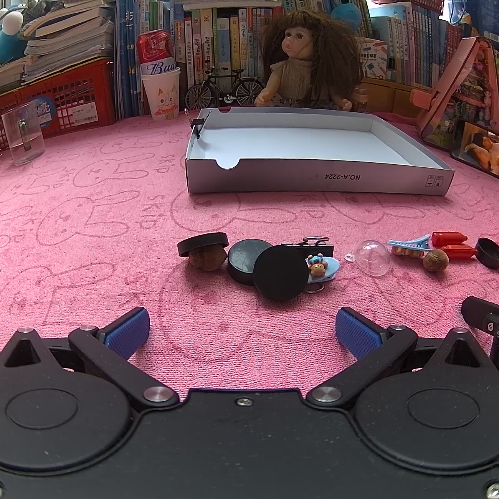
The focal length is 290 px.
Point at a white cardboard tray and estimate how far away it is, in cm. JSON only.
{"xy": [245, 149], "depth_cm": 35.5}
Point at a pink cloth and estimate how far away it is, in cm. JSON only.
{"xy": [89, 222], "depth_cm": 23.4}
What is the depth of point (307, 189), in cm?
26.9
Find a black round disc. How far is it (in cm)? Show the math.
Position in the image: (281, 272)
Endpoints: (253, 273), (309, 273)
Apparent size = 309 − 253 = 56 px
Physical size ≈ 3.3 cm
Distance = focal length × physical size / apparent size = 290 × 3.3 / 56 = 17.1 cm
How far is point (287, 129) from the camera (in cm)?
43.0
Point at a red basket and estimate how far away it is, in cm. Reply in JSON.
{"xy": [74, 99], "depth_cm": 48.0}
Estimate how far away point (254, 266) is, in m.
0.167
